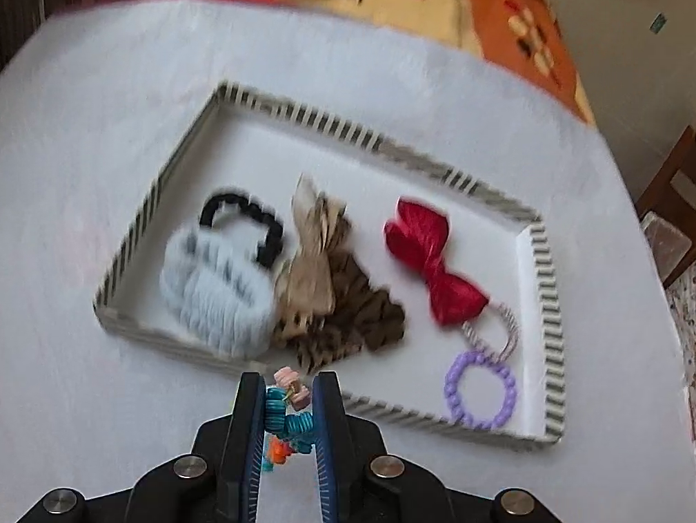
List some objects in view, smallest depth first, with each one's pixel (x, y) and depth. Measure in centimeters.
light blue fluffy scrunchie: [219, 293], 23.1 cm
beige bow scrunchie: [304, 291], 24.0 cm
black hair tie: [269, 250], 29.6 cm
purple beaded bracelet: [473, 357], 30.0 cm
red bow hair tie: [418, 237], 32.0 cm
white striped tray: [247, 139], 35.4 cm

